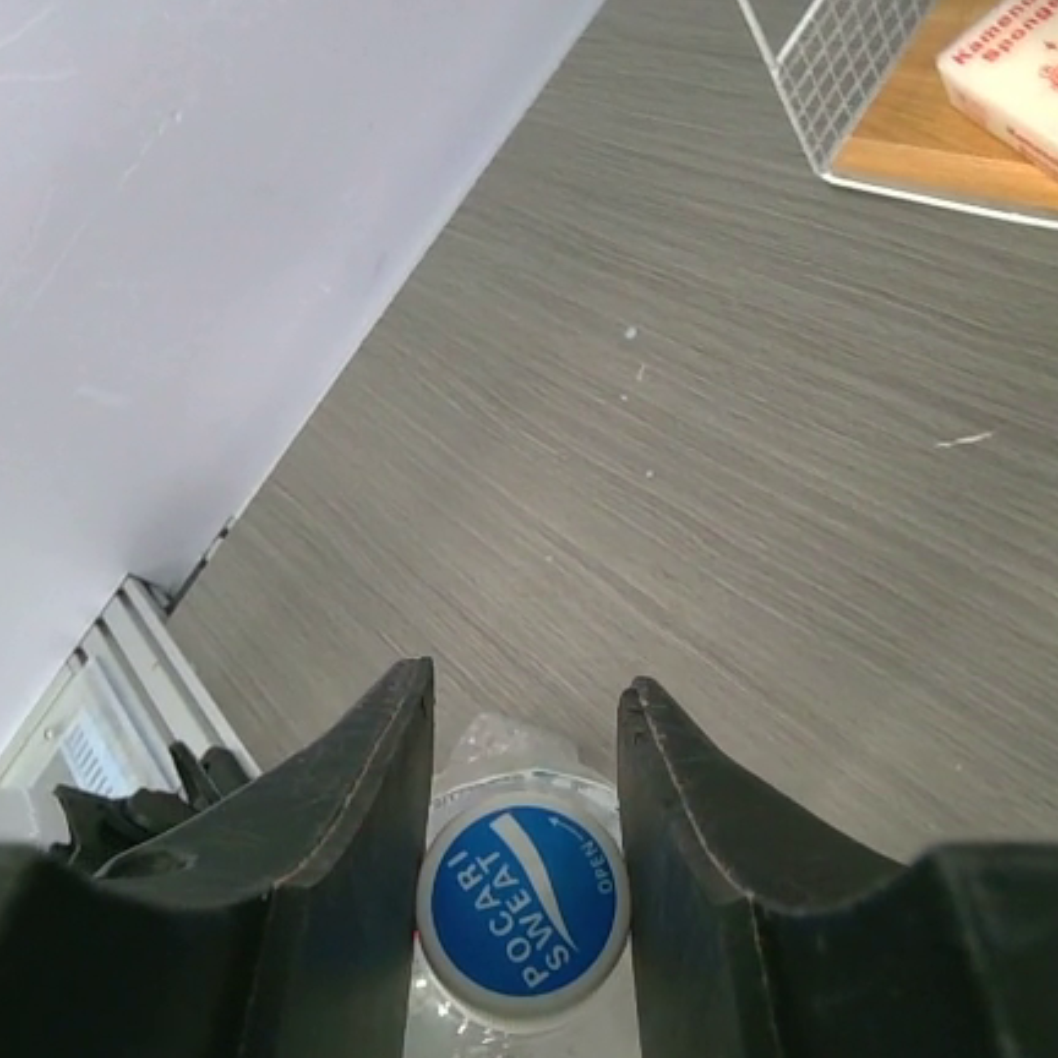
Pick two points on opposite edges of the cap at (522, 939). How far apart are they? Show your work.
Physical size: about 2.9 cm
Opposite edges: (522, 792), (522, 1020)
Apparent size = 1020 - 792 = 228 px
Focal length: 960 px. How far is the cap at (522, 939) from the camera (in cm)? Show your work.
Distance from the camera = focal length * physical size / apparent size = 960 * 2.9 / 228 = 12.2 cm
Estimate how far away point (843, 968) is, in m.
0.047
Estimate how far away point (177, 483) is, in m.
0.750
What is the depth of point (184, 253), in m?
0.664
